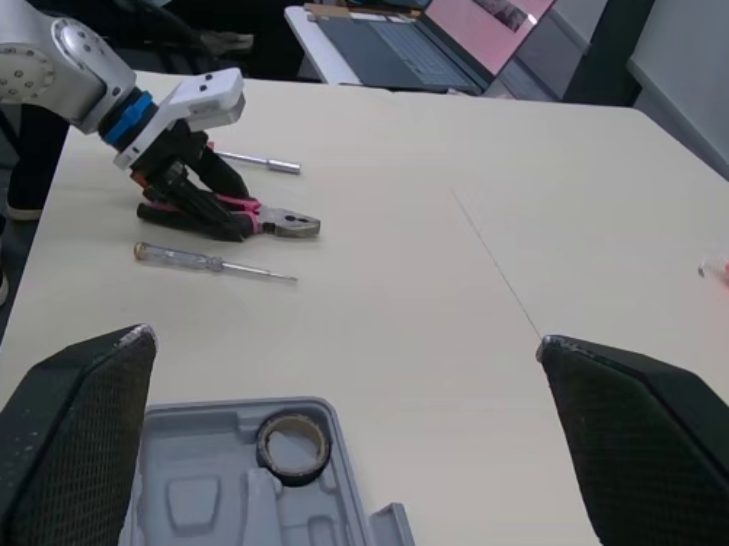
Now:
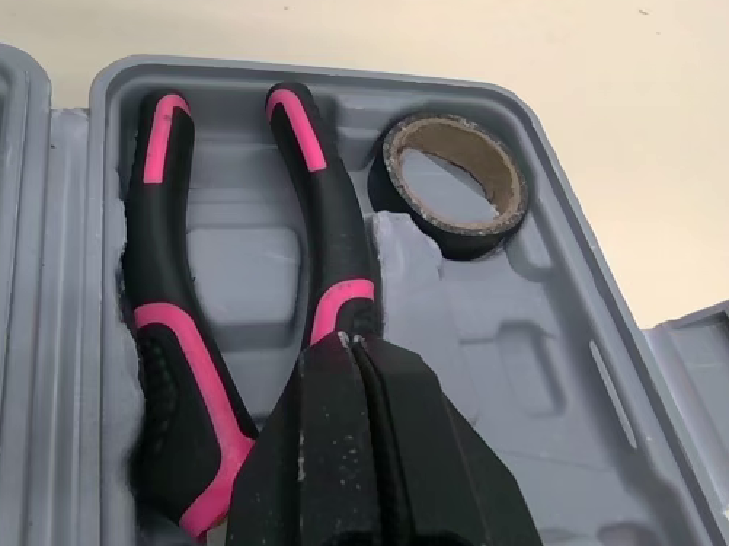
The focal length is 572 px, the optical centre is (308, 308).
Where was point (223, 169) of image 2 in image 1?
[185, 450]
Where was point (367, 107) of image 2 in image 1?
[252, 416]
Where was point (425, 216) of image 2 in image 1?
[274, 468]
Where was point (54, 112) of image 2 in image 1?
hidden
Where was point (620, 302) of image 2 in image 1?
[358, 504]
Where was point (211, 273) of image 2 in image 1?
[177, 502]
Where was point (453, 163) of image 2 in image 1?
[298, 436]
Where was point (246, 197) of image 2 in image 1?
[196, 464]
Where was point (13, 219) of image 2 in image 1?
hidden
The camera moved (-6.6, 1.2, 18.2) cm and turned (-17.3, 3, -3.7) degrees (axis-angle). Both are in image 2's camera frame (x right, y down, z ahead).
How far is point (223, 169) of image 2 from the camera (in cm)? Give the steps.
In image 1: (185, 450)
Lens distortion: small
Without the rotation = (185, 450) rotated by (17.3, -3, 3.7) degrees = (153, 266)
Disparity in y = 266 − 169 = 97 px
Pixels from centre = 266 − 308 = -42 px
Depth = (focal length × move down − pixels from centre × move ahead) / disparity = (572 × 1.2 − (-42) × 18.2) / 97 = (686.4 − (-764.4)) / 97 = 1450.8 / 97 = 15.0 cm
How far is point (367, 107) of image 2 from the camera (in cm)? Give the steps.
In image 1: (252, 416)
Lens distortion: small
Without the rotation = (252, 416) rotated by (17.3, -3, 3.7) degrees = (221, 237)
Disparity in x = 221 − 367 = -146 px
Pixels from centre = 221 − 308 = -87 px
Depth = (focal length × move right − pixels from centre × move ahead) / disparity = (572 × (-6.6) − (-87) × 18.2) / (-146) = (-3775.2 − (-1583.4)) / (-146) = -2191.8 / (-146) = 15.0 cm
